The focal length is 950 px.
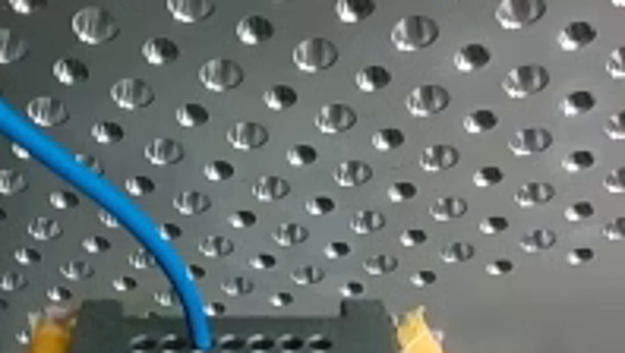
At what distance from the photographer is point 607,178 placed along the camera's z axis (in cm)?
23.4

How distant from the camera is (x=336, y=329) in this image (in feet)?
0.392

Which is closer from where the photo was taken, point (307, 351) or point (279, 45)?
point (307, 351)

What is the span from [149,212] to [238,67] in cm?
5.4

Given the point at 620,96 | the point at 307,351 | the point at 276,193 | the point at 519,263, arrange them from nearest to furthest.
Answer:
the point at 307,351 < the point at 620,96 < the point at 276,193 < the point at 519,263

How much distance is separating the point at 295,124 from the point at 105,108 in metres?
0.042

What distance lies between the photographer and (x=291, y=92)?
20.7 cm

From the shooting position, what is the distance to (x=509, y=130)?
8.61 inches

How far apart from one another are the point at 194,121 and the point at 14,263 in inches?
2.98

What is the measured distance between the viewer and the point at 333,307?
0.906 ft

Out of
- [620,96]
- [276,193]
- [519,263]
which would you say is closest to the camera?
[620,96]

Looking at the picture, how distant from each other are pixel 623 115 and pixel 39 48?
5.08 inches

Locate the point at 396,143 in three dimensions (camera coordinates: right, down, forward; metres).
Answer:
(0.019, -0.008, 0.221)

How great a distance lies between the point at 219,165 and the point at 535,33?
0.255ft

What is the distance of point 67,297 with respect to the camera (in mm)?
266

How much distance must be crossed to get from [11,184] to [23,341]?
0.078m

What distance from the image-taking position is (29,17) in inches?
7.26

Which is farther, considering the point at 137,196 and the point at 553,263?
the point at 553,263

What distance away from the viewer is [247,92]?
0.205 metres

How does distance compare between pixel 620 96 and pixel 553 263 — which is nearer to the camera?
pixel 620 96

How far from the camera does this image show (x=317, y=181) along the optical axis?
0.753 ft

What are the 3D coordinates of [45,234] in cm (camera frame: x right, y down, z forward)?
(-7.0, 1.5, 24.2)

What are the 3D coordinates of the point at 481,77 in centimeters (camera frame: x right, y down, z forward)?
(3.5, -2.1, 20.5)
